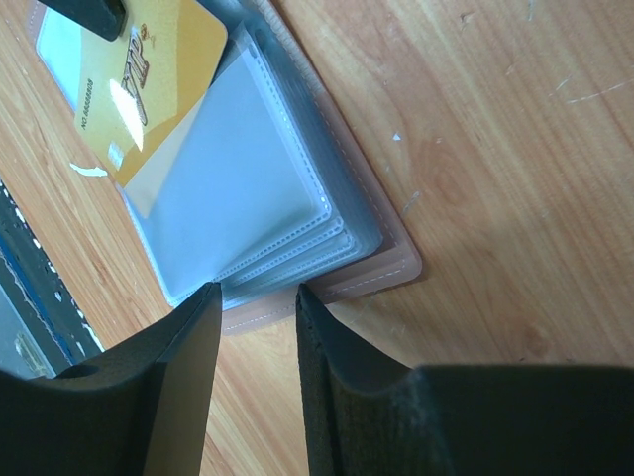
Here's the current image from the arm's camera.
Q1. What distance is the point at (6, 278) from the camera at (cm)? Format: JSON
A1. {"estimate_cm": 33.3}

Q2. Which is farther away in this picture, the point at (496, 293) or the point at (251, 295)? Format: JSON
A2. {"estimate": "point at (251, 295)"}

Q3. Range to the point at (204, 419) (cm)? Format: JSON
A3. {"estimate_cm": 11.5}

